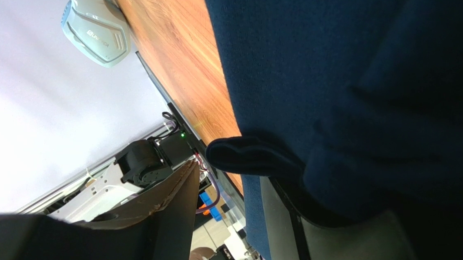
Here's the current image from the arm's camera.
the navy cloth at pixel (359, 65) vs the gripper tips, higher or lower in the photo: Higher
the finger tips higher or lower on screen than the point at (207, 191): Higher
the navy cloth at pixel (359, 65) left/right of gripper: Right
